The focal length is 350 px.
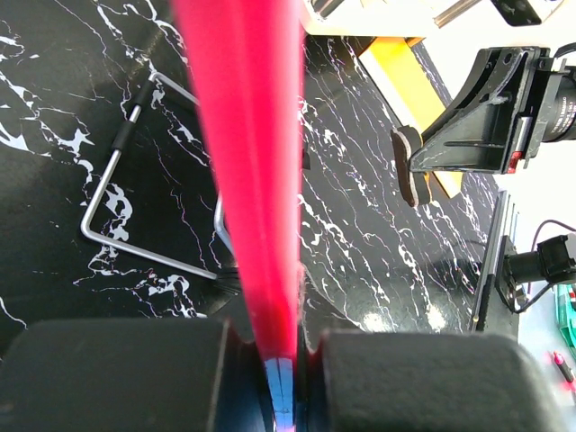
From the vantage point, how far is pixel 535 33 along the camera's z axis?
269mm

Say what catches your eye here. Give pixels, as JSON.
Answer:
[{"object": "bent wire stand", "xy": [102, 186]}]

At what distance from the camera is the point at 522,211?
95.4 centimetres

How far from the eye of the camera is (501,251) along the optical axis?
2.407ft

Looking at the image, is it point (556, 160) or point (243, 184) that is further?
point (556, 160)

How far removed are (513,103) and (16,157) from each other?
35.5 centimetres

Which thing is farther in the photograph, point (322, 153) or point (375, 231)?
point (375, 231)

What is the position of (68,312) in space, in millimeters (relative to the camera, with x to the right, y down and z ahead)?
(-131, 55, 206)

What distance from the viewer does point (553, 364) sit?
793mm

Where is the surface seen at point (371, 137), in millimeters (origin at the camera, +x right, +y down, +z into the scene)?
(117, -117, 500)

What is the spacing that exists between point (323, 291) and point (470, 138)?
0.644 feet

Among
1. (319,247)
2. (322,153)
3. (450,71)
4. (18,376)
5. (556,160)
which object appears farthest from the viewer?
(556,160)

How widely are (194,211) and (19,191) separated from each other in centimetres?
11.3

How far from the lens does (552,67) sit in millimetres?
263

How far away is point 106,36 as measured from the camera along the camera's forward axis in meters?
0.265

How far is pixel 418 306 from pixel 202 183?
341mm

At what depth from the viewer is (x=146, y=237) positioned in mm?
248

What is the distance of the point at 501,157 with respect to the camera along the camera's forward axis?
299mm
